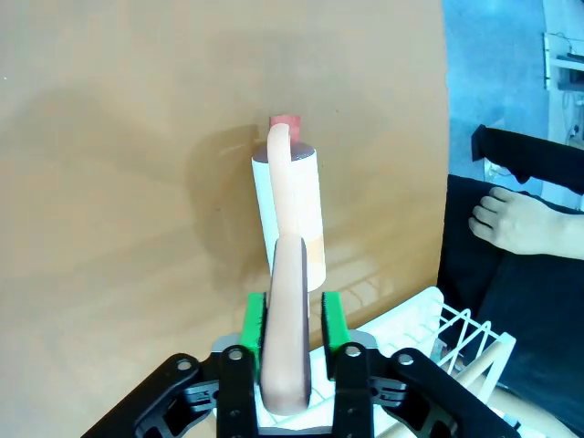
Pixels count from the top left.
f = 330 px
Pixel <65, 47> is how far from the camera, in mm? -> From where the picture was taken, pixel <65, 47> is about 142 mm away.
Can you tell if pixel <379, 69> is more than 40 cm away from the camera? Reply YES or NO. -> NO
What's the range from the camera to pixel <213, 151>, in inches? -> The depth of pixel <213, 151> is 8.3 in.
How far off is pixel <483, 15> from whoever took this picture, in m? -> Pixel <483, 15> has a depth from the camera of 1.326 m.
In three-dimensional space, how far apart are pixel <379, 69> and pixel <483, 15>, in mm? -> The vector from pixel <379, 69> to pixel <483, 15> has a length of 1764 mm.
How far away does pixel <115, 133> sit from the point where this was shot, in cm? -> Relative to the camera, pixel <115, 133> sits at a depth of 17.7 cm.
